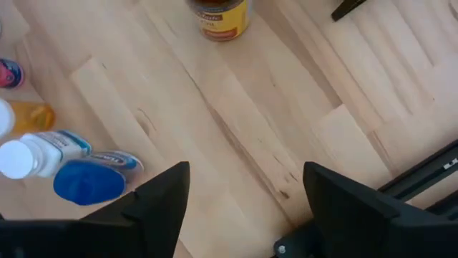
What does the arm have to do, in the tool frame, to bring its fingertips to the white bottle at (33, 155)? 20.9 centimeters left / 5.1 centimeters down / 11.5 centimeters forward
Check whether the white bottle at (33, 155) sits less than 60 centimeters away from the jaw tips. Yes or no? yes
